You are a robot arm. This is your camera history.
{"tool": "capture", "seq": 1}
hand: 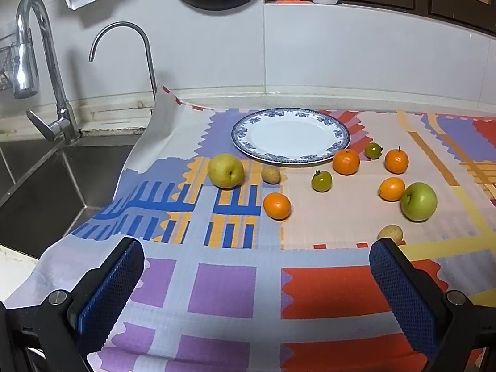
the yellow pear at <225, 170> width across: 49 millimetres.
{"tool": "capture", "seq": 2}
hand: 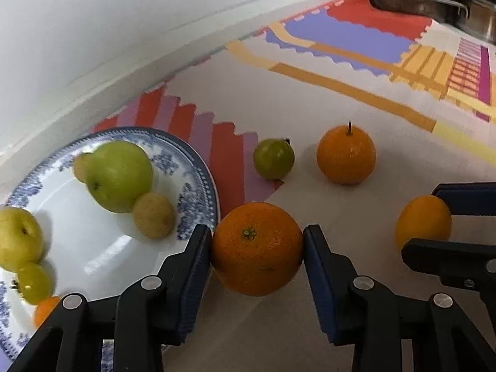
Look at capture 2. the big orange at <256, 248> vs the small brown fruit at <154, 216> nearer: The big orange.
